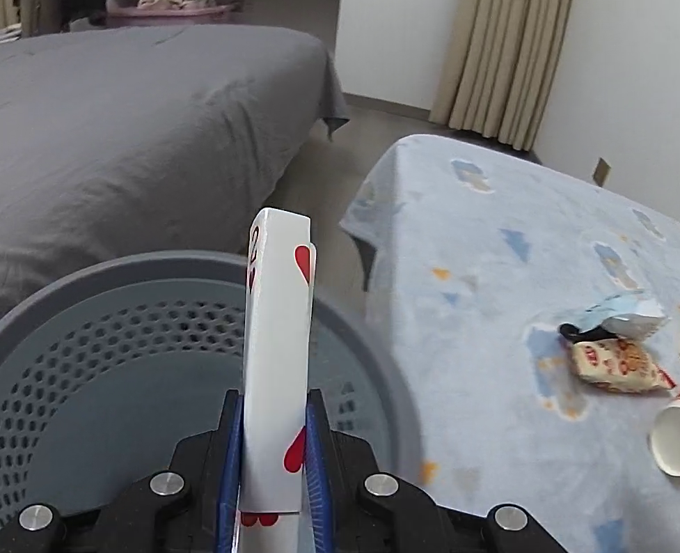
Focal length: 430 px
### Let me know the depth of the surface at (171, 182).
46.4 centimeters or so.

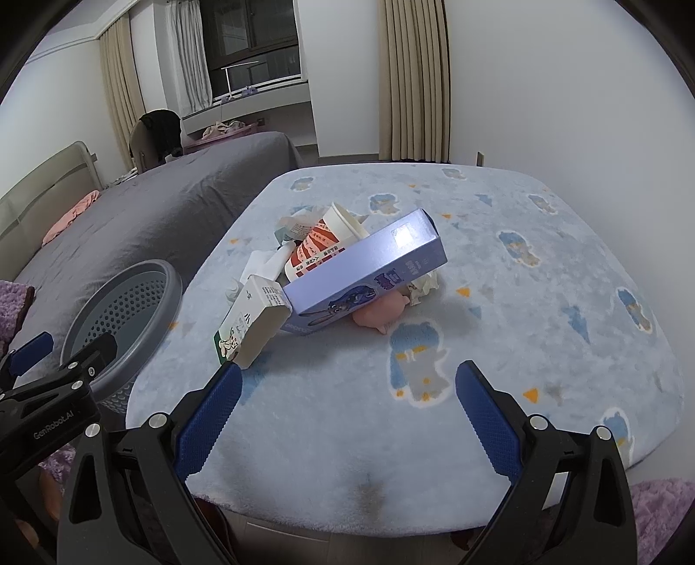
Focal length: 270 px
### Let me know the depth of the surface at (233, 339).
20.6 centimeters or so.

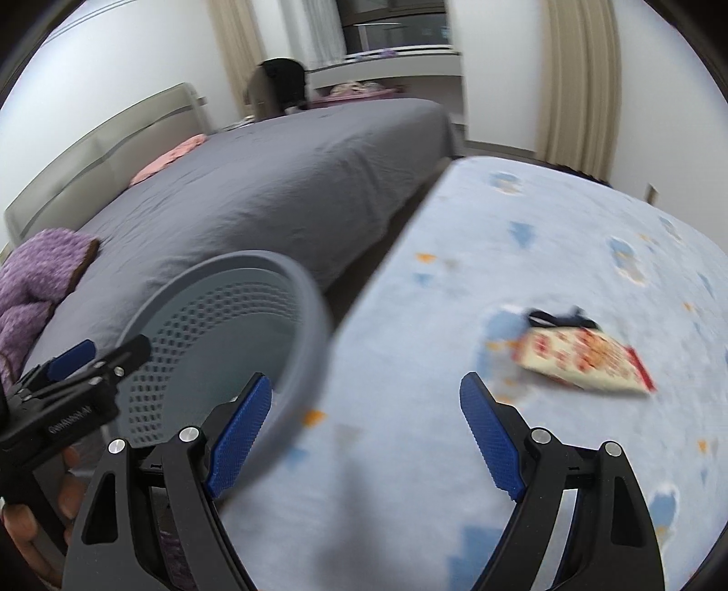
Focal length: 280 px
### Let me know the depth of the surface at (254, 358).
39.3 centimeters or so.

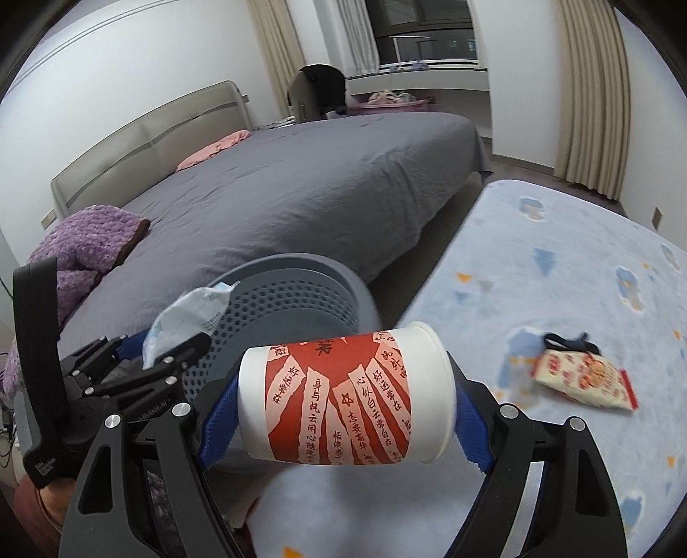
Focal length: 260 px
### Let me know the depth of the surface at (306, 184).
51.2 centimeters or so.

